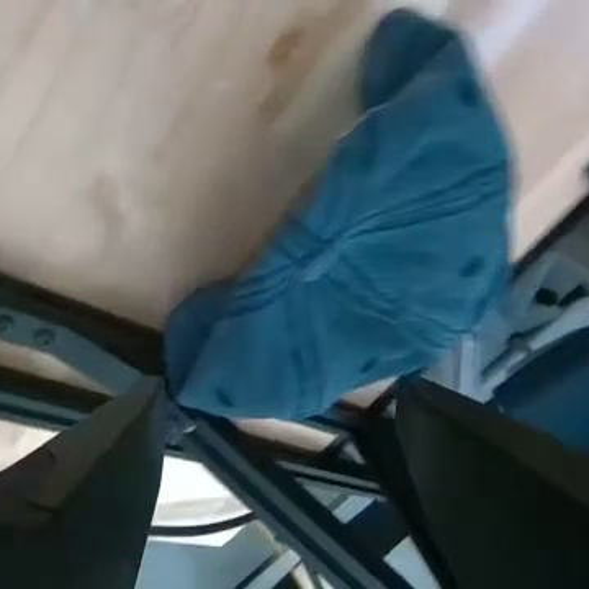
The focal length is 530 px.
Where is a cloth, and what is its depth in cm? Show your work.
Pixel: (377, 277)
Endpoints: (255, 416), (485, 94)
Size in the image = sqrt((485 - 255)^2 + (416 - 94)^2) = 396 px
True size: about 15.0 cm
Depth = focal length * true size / size in the image = 530 * 15.0 / 396 = 20.1 cm
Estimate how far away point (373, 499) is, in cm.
40.4
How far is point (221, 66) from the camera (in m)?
0.23
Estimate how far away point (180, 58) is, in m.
0.22
